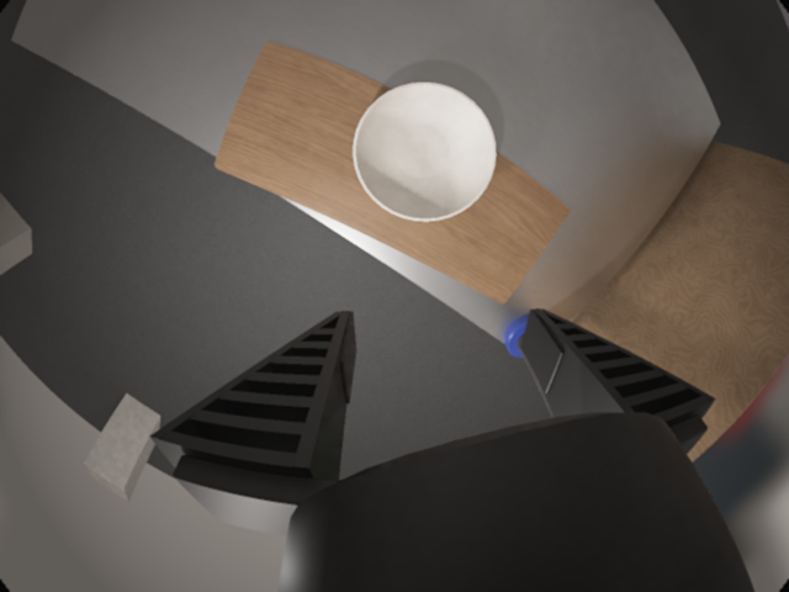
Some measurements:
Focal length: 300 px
Is the gripper to the left of the surface at 243,67 in the image? -> no
Camera view: the surface at 513,144 left or right of the gripper? -> right
In the gripper's own coordinates, how far up or down is the surface at 513,144 from its approach axis? -> 3.1 inches up
Is the bowl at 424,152 less than 7.1 inches from where the fingers end? -> no
In the direction the fingers point, how far is the surface at 513,144 ahead of the jaws? -> about 13.5 inches
how far is the surface at 424,278 in front of gripper along the direction its pointing -> about 13.7 inches
